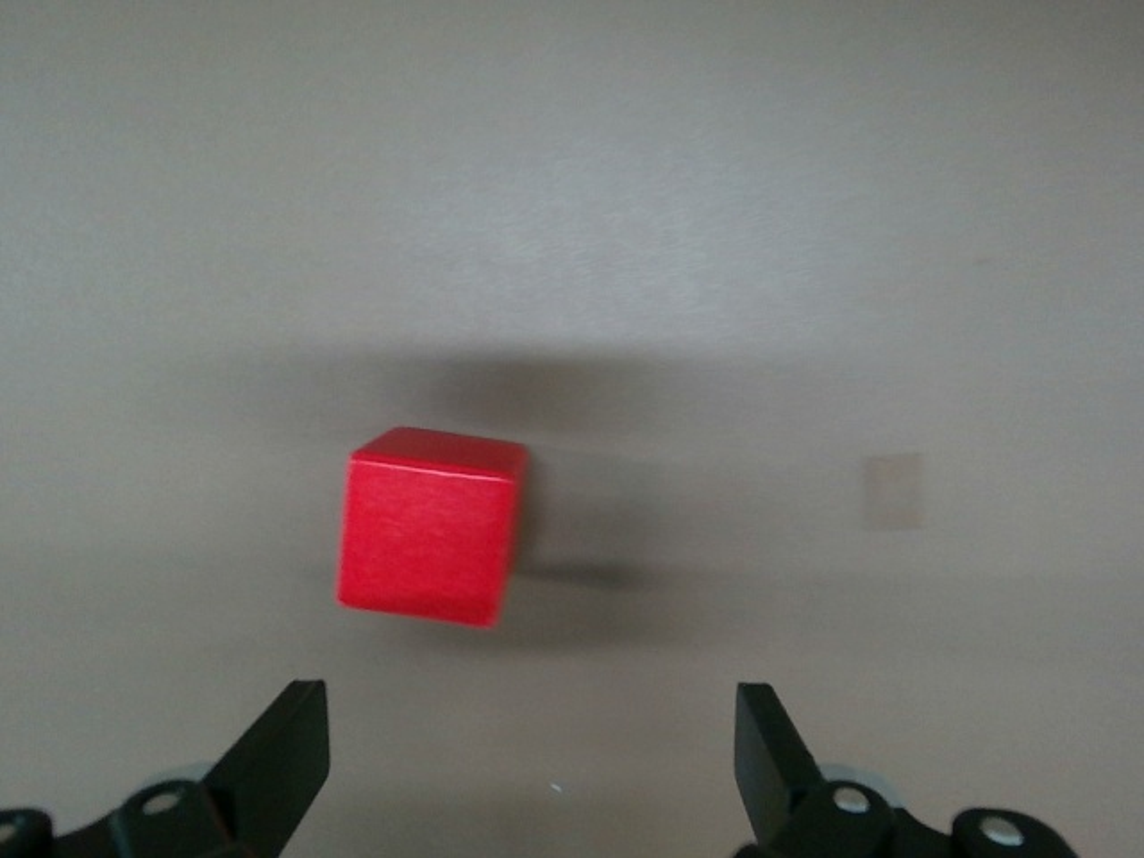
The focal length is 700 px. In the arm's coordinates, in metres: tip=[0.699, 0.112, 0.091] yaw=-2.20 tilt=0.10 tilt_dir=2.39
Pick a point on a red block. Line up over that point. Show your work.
Red block: pixel (431, 496)
Spot straight below the gripper: (553, 553)
Error right in the image ≈ -0.032 m
Error up in the image ≈ 0.037 m
Image right, in the arm's axes = (cos(yaw), sin(yaw)) = (cos(-2.20), sin(-2.20)) = (-0.589, -0.808)
Image up, in the arm's axes = (-sin(yaw), cos(yaw)) = (0.808, -0.589)
Move = error right × image right + error up × image up = -0.032 × (-0.589, -0.808) + 0.037 × (0.808, -0.589) = (0.049, 0.004) m
Goal = tip + move = (0.699, 0.112) + (0.049, 0.004) = (0.748, 0.116) m
Length of the move = √(0.049² + 0.004²) = 0.049 m
Lined up before the move (within 0.02 m)? 0.049 ≥ 0.02, so no
